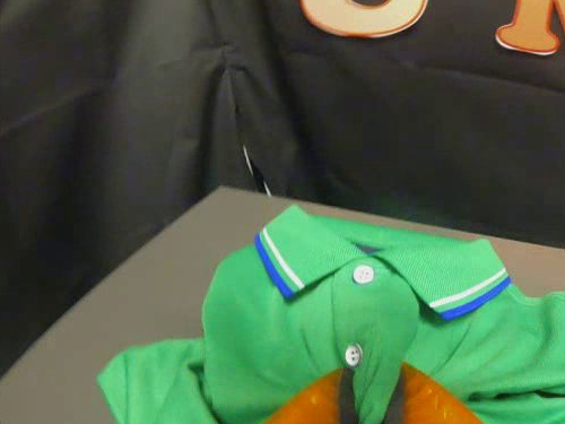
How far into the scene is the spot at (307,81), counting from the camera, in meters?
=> 0.795
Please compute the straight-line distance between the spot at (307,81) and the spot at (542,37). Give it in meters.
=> 0.525
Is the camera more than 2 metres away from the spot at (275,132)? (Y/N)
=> N
